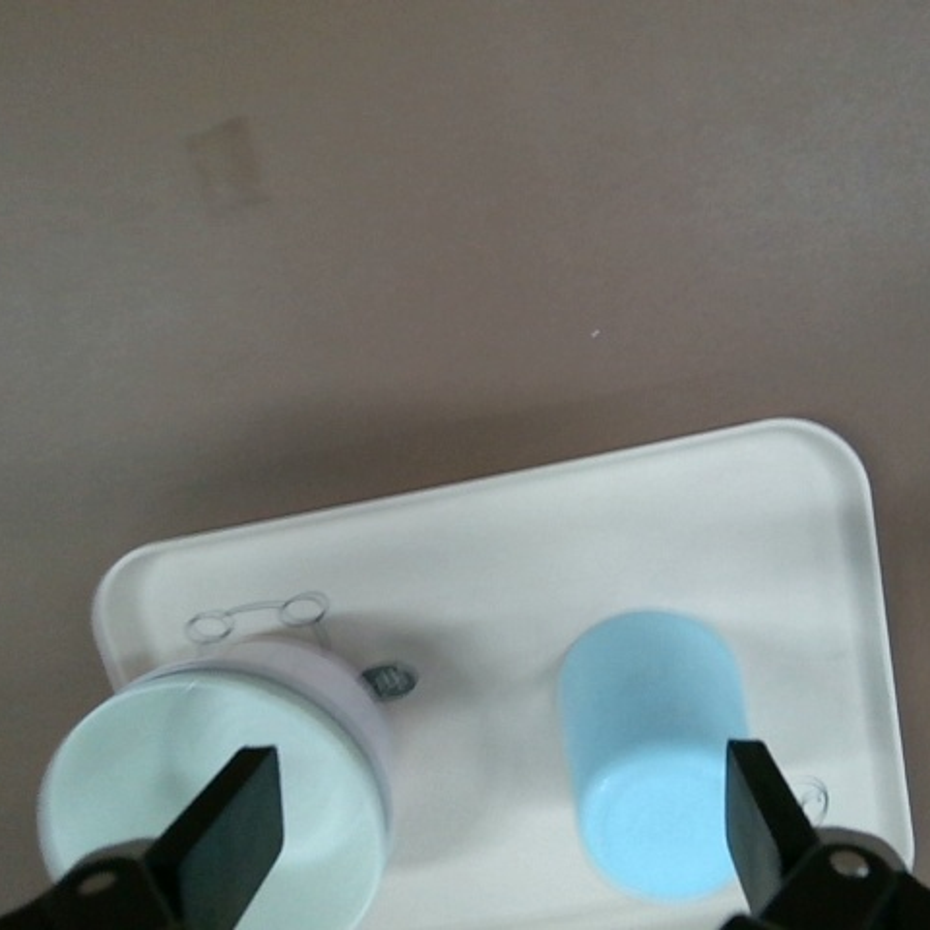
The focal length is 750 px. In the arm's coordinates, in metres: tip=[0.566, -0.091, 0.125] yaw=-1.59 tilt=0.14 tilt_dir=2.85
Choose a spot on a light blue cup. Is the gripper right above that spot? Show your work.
Light blue cup: at (655, 758)
Spot straight below the gripper: (541, 555)
Error right in the picture: about 0.038 m
Error up in the picture: about -0.033 m
Picture right, in the arm's axes = (cos(yaw), sin(yaw)) = (cos(-1.59), sin(-1.59)) = (-0.019, -1.000)
Picture up, in the arm's axes = (-sin(yaw), cos(yaw)) = (1.000, -0.019)
Move = error right * picture right + error up * picture up = 0.038 * (-0.019, -1.000) + (-0.033) * (1.000, -0.019) = (-0.034, -0.037) m
New position = tip + move = (0.566, -0.091) + (-0.034, -0.037) = (0.532, -0.128) m
Length of the move = sqrt((-0.034)^2 + (-0.037)^2) = 0.050 m
Lined up (within 0.02 m)? 0.050 >= 0.02, so no
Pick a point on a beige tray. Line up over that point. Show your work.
Beige tray: at (508, 564)
Spot straight below the gripper: (541, 555)
Error right in the picture: about -0.013 m
Error up in the picture: about -0.004 m
Picture right, in the arm's axes = (cos(yaw), sin(yaw)) = (cos(-1.59), sin(-1.59)) = (-0.019, -1.000)
Picture up, in the arm's axes = (-sin(yaw), cos(yaw)) = (1.000, -0.019)
Move = error right * picture right + error up * picture up = -0.013 * (-0.019, -1.000) + (-0.004) * (1.000, -0.019) = (-0.004, 0.013) m
New position = tip + move = (0.566, -0.091) + (-0.004, 0.013) = (0.562, -0.078) m
Length of the move = sqrt((-0.004)^2 + 0.013^2) = 0.014 m
Lined up before moving (within 0.02 m)? 0.014 < 0.02, so yes
